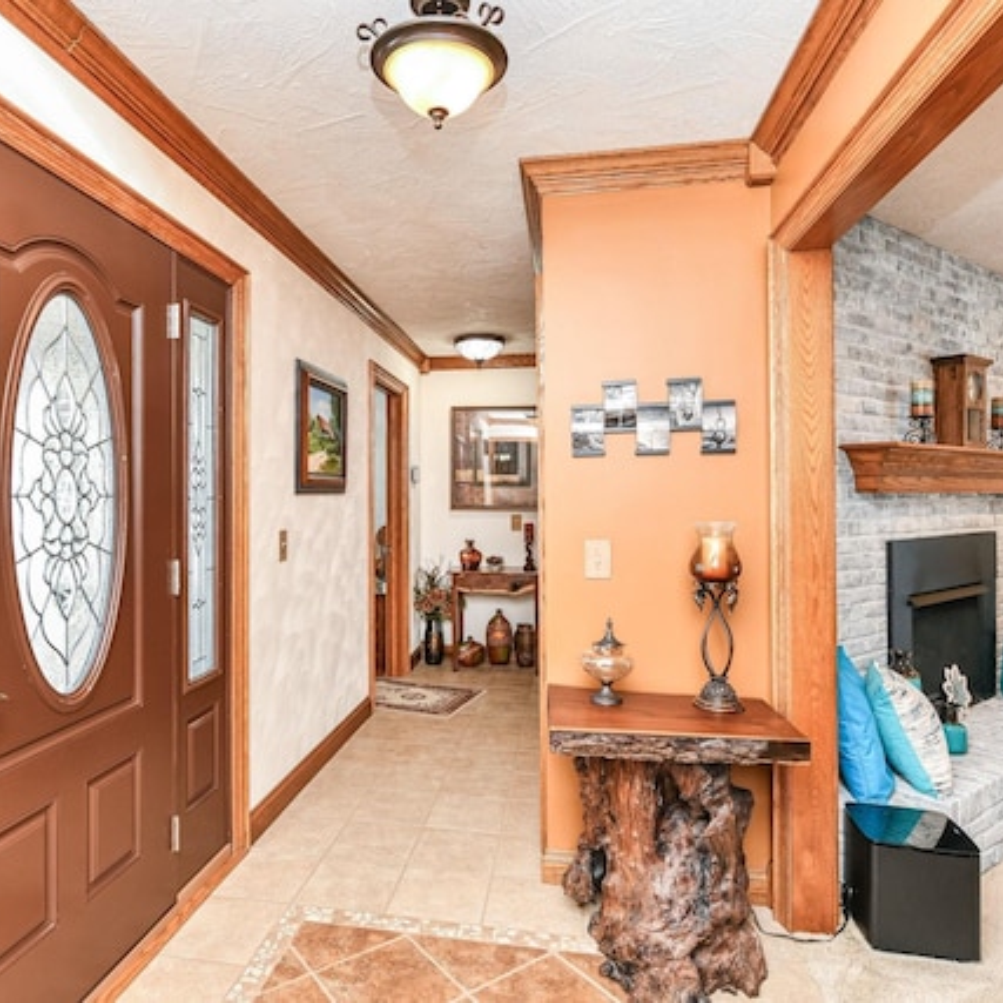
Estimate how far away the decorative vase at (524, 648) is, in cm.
600.8
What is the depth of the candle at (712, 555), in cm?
240.6
